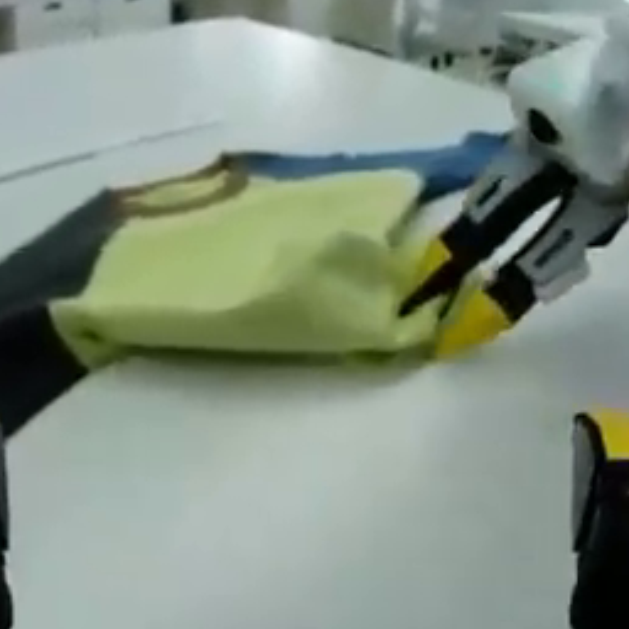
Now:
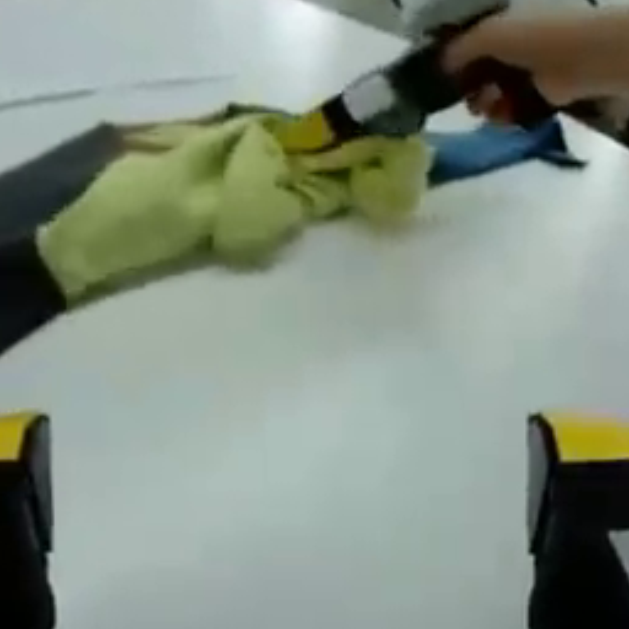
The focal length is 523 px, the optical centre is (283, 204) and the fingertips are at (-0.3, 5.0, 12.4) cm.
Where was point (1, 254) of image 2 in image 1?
[20, 330]
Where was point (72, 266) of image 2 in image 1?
[87, 337]
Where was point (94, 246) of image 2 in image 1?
[108, 315]
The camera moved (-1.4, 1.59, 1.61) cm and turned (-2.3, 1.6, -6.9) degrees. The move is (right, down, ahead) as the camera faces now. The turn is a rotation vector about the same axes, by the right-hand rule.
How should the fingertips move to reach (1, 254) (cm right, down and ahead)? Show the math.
Same point in image 1: (20, 330)
Lens distortion: too large to triangulate
Depth ≈ 22.7 cm
Right of the camera ≈ -13.7 cm
Down from the camera ≈ 2.4 cm
From the fingertips = (right, down, depth) - fingertips = (-13.7, 2.4, 22.7) - (-0.3, 5.0, 12.4) = (-13.4, -2.6, 10.3) cm
Would closing now pinch that exact spot? no
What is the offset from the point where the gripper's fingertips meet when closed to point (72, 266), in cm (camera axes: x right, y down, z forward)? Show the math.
Same point in image 1: (87, 337)
Lens distortion: too large to triangulate
Depth ≈ 23.5 cm
Right of the camera ≈ -10.1 cm
Down from the camera ≈ 3.0 cm
From the fingertips = (right, down, depth) - fingertips = (-10.1, 3.0, 23.5) - (-0.3, 5.0, 12.4) = (-9.8, -2.0, 11.1) cm
Would closing now pinch that exact spot? no
